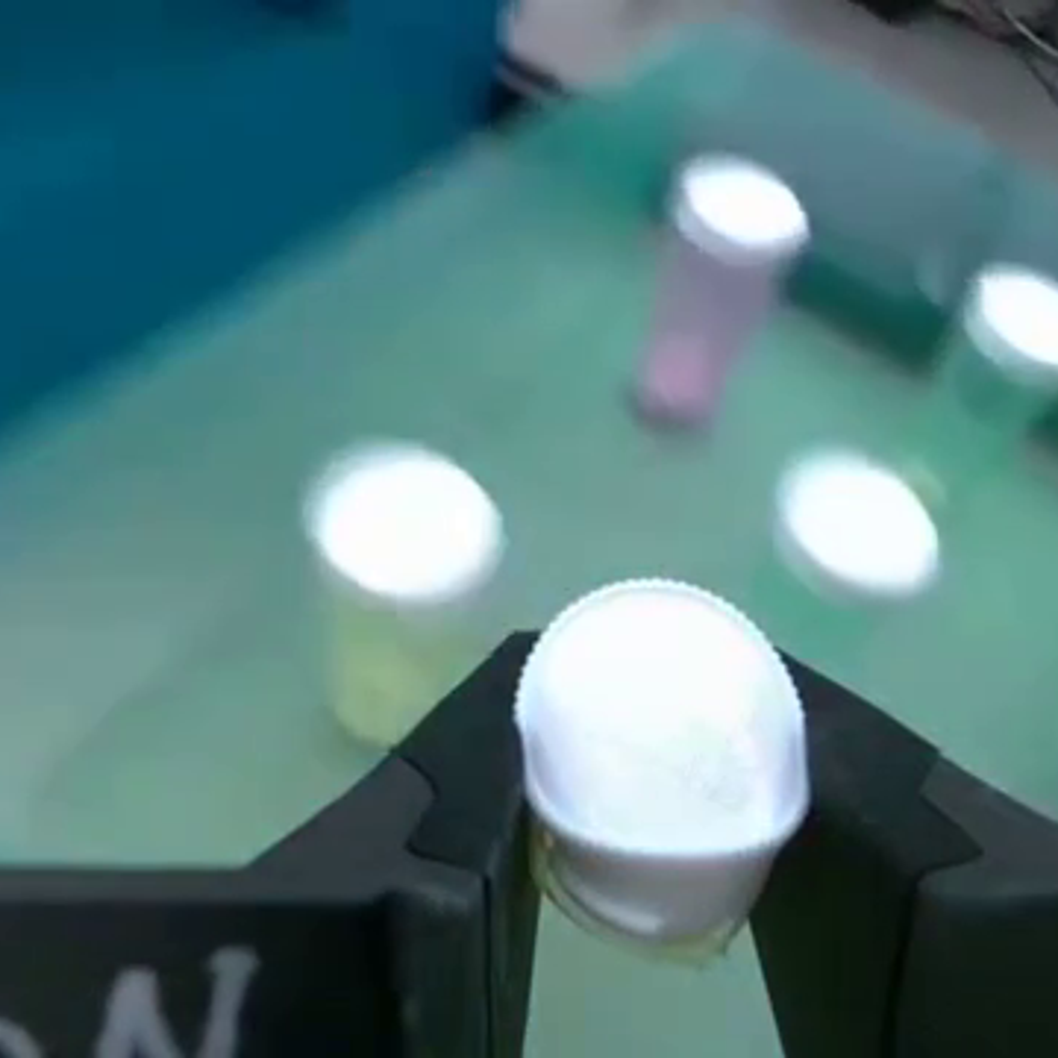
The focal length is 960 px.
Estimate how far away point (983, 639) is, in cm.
23.5
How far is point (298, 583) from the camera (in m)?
0.21
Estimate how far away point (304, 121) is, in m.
0.23
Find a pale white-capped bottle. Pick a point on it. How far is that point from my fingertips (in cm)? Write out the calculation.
Where the fingertips would meet: pixel (628, 694), depth: about 10.9 cm
Pale white-capped bottle: pixel (662, 747), depth: about 7.9 cm
Forward = object depth - fingertip depth = 7.9 - 10.9 = -3.0 cm
Right of the fingertips: about 0.0 cm
Down from the fingertips: about -0.1 cm
Total distance = sqrt(forward^2 + right^2 + down^2) = sqrt((-3.0)^2 + 0.0^2 + (-0.1)^2) = 3.0 cm
